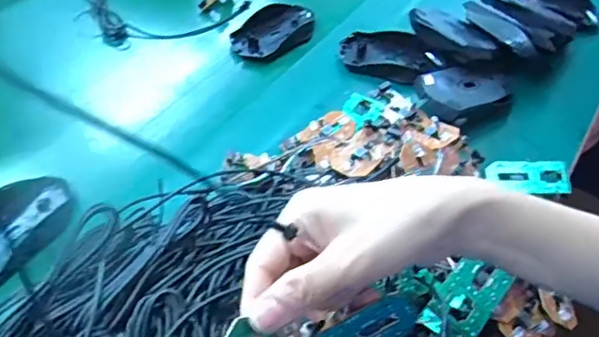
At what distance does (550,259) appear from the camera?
0.941 feet

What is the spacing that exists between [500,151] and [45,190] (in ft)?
1.39

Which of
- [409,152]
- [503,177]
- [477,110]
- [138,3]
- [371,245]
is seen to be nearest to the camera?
[371,245]

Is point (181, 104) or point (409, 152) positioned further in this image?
point (181, 104)

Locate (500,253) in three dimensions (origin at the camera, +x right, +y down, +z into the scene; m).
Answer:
(0.108, 0.045, 0.286)

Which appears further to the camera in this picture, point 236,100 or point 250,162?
point 236,100

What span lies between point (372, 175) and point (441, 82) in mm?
165

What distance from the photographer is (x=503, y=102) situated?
55.2 cm

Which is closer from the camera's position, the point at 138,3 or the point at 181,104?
the point at 181,104

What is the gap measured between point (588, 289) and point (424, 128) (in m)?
0.24

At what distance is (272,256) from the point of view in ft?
0.91

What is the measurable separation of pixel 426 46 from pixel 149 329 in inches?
16.27

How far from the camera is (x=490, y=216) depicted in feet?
0.90

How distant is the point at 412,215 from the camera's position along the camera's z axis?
0.26m

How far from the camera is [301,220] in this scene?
274mm

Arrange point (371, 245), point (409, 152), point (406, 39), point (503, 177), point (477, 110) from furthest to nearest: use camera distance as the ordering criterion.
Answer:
point (406, 39) → point (477, 110) → point (503, 177) → point (409, 152) → point (371, 245)

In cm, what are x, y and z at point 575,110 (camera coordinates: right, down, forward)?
(28.4, -6.0, 54.8)

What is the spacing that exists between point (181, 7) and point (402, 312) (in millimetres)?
630

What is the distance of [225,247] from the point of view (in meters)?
0.36

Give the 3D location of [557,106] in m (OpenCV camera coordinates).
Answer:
(0.265, -0.063, 0.547)

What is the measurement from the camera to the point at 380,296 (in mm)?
297

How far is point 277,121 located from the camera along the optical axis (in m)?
0.56

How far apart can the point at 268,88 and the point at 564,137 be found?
0.31 metres
